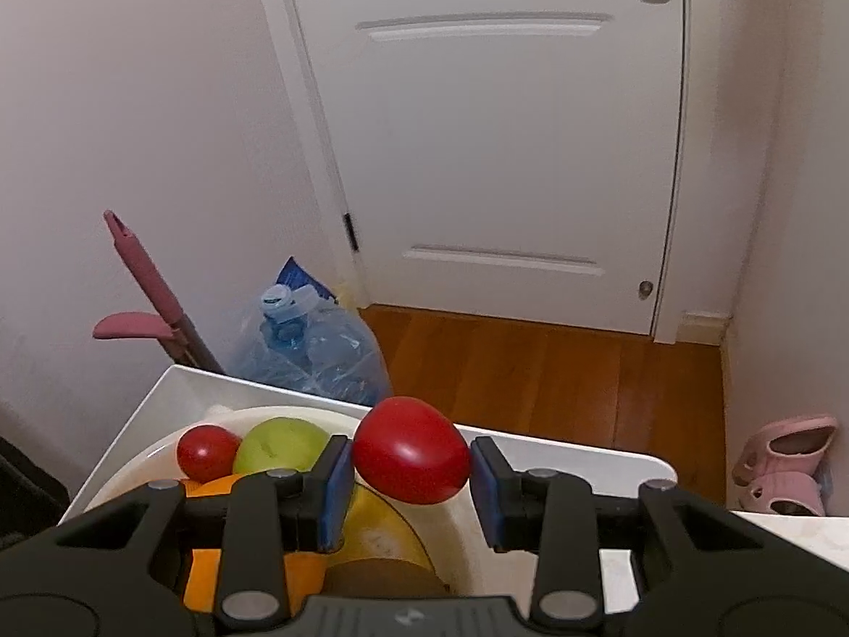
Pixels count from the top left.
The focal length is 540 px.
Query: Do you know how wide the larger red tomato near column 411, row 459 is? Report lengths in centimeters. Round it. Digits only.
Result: 3
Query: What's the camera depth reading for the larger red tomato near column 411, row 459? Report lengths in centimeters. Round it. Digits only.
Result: 13
